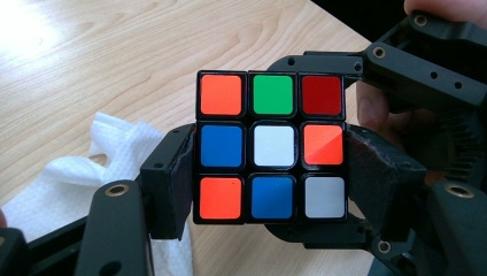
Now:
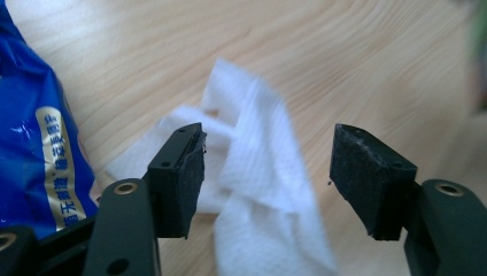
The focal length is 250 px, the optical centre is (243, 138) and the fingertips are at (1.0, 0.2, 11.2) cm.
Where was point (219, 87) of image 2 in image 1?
[100, 136]
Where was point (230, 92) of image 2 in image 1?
[108, 139]
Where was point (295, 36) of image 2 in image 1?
[194, 77]
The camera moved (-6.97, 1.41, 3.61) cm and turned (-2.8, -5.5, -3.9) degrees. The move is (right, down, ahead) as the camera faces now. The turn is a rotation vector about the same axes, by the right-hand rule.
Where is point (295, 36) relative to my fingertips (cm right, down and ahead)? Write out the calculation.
Match in image 1: (194, 77)
Lens distortion: small
Without the rotation = (194, 77) rotated by (2.8, 5.5, 3.9) degrees = (223, 62)
Disparity in x = 223 - 295 = -72 px
Pixels from centre = 223 - 243 = -20 px
Depth = (focal length * move right - pixels from centre * move ahead) / disparity = (250 * (-6.97) - (-20) * 3.61) / (-72) = (-1742.5 - (-72.2)) / (-72) = -1670.3 / (-72) = 23.2 cm
Right of the camera = (x - centre x) * depth / focal length = (295 - 243) * 23.2 / 250 = 4.8 cm
Down from the camera = (y - centre y) * depth / focal length = (36 - 138) * 23.2 / 250 = -9.5 cm
From the fingertips = (right, down, depth) - fingertips = (4.8, -9.5, 23.2) - (1.0, 0.2, 11.2) = (3.8, -9.7, 12.0) cm
Between the fingers? no
